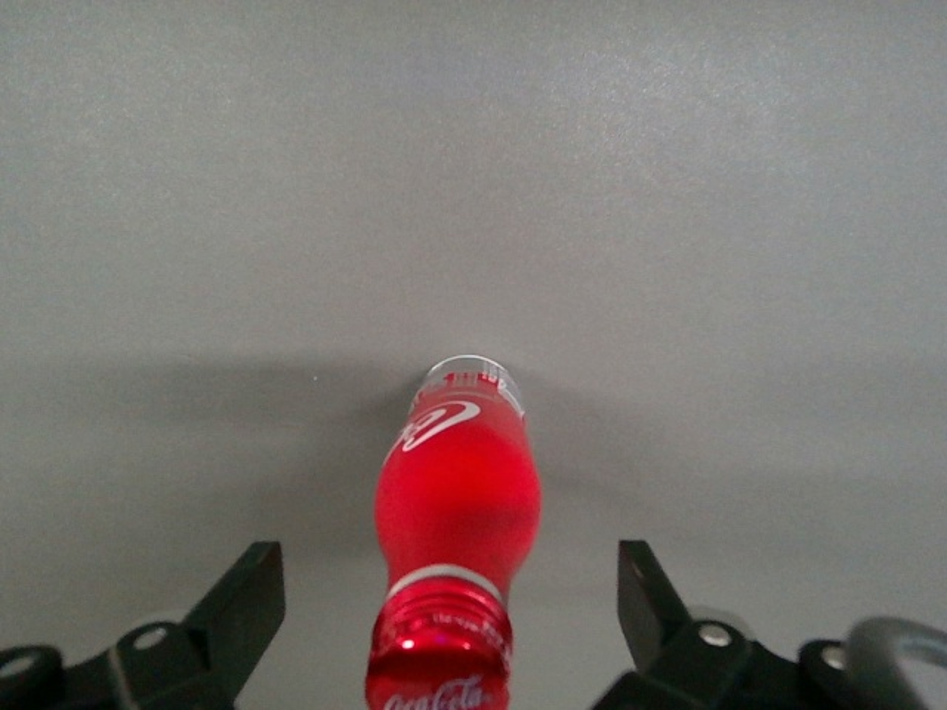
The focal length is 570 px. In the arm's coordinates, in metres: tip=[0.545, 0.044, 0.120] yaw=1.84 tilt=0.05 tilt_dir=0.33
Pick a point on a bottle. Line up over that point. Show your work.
Bottle: pixel (456, 496)
Spot straight below the gripper: (444, 551)
Offset right in the picture ≈ 0.003 m
Offset up in the picture ≈ 0.015 m
Picture right, in the arm's axes = (cos(yaw), sin(yaw)) = (cos(1.84), sin(1.84)) = (-0.266, 0.964)
Picture up, in the arm's axes = (-sin(yaw), cos(yaw)) = (-0.964, -0.266)
Move = offset right · picture right + offset up · picture up = 0.003 · (-0.266, 0.964) + 0.015 · (-0.964, -0.266) = (-0.015, -0.001) m
Target = tip + move = (0.545, 0.044) + (-0.015, -0.001) = (0.530, 0.043) m
Distance to move = √((-0.015)² + (-0.001)²) = 0.015 m
Lined up before moving (within 0.02 m)? 0.015 < 0.02, so yes
